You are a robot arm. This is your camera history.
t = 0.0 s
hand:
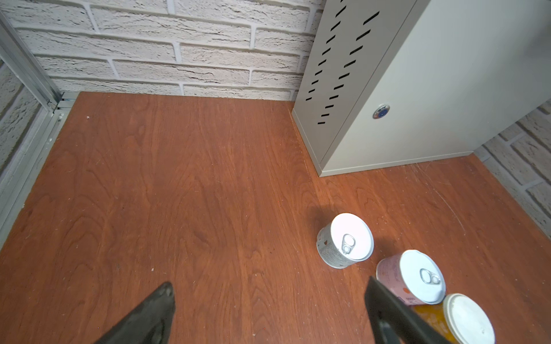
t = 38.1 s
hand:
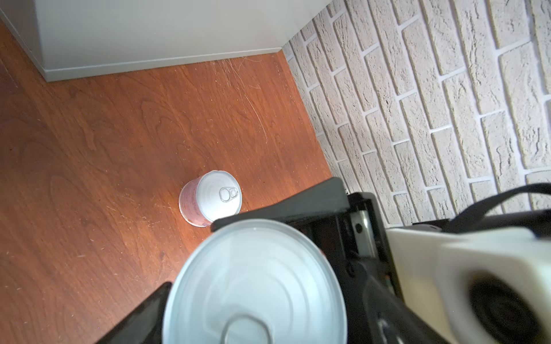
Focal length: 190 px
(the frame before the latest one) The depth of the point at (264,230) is 36.4 centimetres.
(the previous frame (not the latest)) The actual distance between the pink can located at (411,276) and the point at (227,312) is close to 29.0 centimetres.
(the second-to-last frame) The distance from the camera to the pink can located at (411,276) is 30.4 centimetres.
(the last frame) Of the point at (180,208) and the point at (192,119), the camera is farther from the point at (192,119).
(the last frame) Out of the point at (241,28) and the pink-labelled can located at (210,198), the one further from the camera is the point at (241,28).
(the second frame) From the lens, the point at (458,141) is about 50.4 centimetres away.
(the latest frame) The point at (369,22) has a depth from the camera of 50.8 centimetres.
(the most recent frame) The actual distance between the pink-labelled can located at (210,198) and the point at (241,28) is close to 29.6 centimetres.
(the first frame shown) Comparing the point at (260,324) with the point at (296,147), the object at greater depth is the point at (296,147).
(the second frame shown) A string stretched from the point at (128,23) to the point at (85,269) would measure 26.0 centimetres.
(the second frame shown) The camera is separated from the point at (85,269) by 21.4 centimetres.
